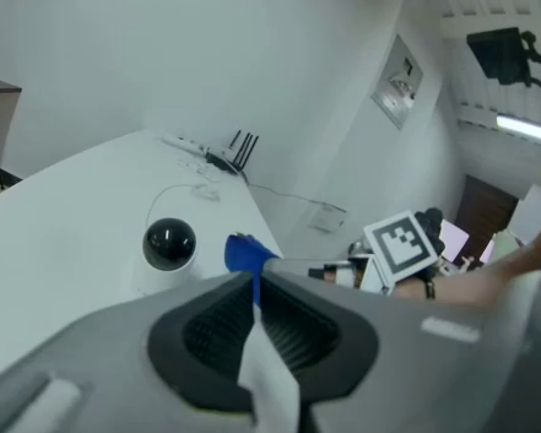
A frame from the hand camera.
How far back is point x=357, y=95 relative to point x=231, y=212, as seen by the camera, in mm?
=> approx. 456 mm
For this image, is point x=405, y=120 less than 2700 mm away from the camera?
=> yes
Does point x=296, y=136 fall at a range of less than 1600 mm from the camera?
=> yes
